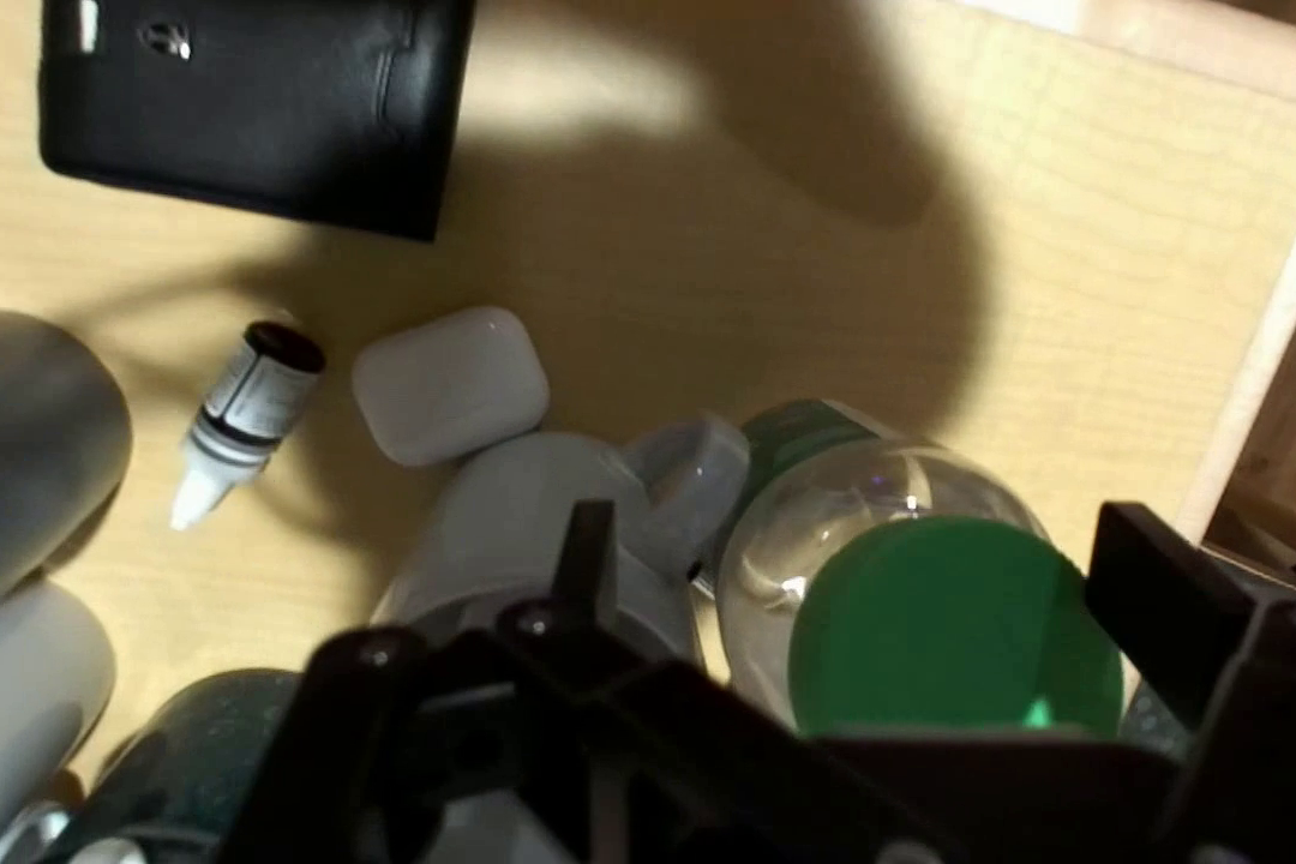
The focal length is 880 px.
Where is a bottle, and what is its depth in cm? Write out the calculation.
Location: (252, 406)
Edges: (179, 529), (297, 331)
Size in pixels = √((297 - 179)² + (529 - 331)²) = 230 px
Real size ≈ 7.6 cm
Distance from the camera = focal length × real size / size in pixels = 880 × 7.6 / 230 = 29.1 cm
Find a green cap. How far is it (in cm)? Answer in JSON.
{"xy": [946, 640], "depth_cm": 15.4}
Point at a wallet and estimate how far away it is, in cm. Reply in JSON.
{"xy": [269, 106], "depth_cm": 23.9}
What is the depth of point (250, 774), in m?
0.27
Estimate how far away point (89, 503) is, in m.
0.27
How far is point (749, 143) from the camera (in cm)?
28.1
